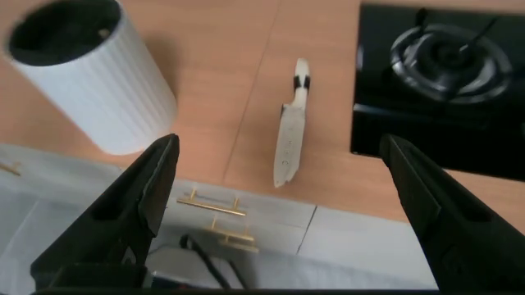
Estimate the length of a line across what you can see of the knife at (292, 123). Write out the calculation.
Actual span ≈ 4.4 cm
Opposite edges: (280, 121), (305, 125)
Span in pixels = √((305 - 280)² + (125 - 121)²) = 25 px
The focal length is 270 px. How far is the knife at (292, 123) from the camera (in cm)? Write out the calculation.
Depth = focal length · actual span / span in pixels = 270 · 4.4 / 25 = 47.5 cm
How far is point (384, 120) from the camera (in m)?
0.487
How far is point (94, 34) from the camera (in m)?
0.334
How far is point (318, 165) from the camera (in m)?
0.451
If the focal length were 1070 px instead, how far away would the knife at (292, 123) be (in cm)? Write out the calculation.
Depth = focal length · actual span / span in pixels = 1070 · 4.4 / 25 = 188.3 cm
